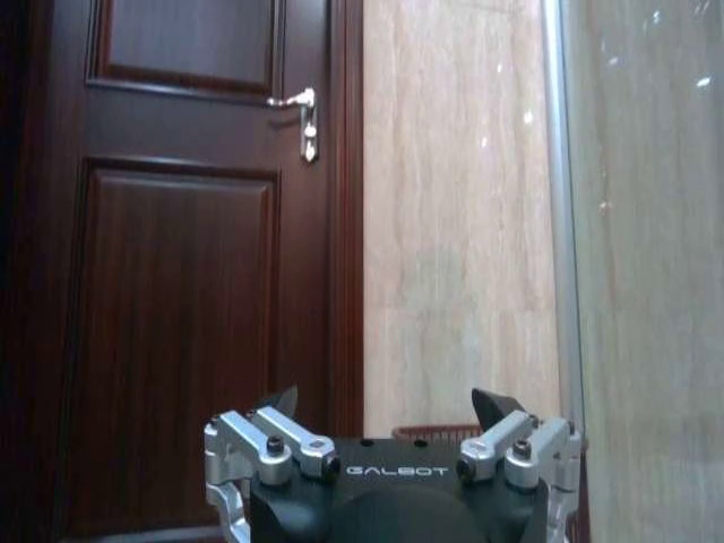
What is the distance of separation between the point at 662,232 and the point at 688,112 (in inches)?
12.02

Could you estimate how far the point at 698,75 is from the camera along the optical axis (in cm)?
111.6

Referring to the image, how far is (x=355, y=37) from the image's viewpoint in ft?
2.94

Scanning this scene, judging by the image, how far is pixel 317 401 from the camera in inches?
35.48

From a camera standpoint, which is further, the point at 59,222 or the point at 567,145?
the point at 567,145

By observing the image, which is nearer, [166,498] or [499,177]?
[166,498]

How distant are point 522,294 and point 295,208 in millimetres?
592

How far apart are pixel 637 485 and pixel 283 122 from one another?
3.676ft

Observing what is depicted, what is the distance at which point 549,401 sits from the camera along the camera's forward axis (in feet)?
2.97

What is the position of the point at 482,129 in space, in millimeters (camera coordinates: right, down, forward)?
(293, -283, 958)

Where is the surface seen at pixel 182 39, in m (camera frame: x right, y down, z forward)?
(-0.473, -0.448, 0.929)

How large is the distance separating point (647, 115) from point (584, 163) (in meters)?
0.26

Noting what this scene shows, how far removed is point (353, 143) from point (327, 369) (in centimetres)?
39.7

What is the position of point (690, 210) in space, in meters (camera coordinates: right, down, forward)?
(0.915, -0.137, 1.053)

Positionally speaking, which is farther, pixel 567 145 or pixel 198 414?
pixel 567 145

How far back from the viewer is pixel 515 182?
3.143ft

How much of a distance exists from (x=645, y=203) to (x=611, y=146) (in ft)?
0.50

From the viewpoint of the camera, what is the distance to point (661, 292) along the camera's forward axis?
3.290ft

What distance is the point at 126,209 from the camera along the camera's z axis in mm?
860

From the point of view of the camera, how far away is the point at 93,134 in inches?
33.87

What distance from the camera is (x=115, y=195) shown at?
0.86m
